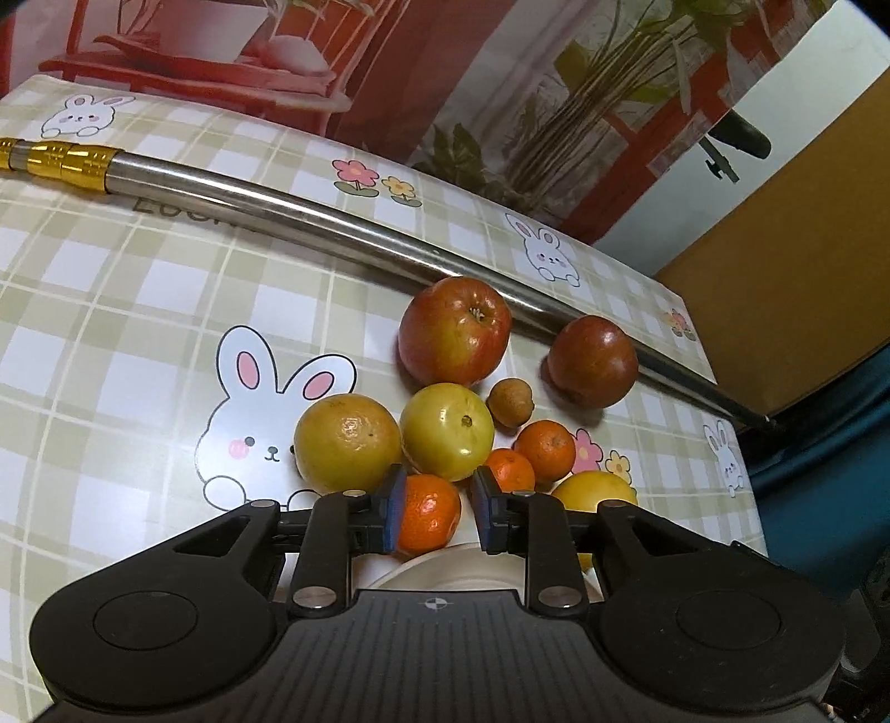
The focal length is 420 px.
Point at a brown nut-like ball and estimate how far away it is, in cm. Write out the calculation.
Position in the image: (509, 401)
Edge pixels: (500, 380), (522, 424)
Size in the image = sqrt((522 - 500)^2 + (424 - 380)^2) = 49 px
Real size: about 2.9 cm
Depth = focal length * real size / size in the image = 420 * 2.9 / 49 = 24.9 cm
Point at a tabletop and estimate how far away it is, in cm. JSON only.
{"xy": [112, 311], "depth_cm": 15.9}
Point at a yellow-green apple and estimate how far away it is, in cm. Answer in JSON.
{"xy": [446, 431], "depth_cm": 18.3}
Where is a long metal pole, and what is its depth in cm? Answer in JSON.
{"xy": [312, 222], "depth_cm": 22.5}
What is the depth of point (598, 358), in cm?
25.5
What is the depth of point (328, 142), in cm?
32.2
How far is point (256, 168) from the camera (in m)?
0.254
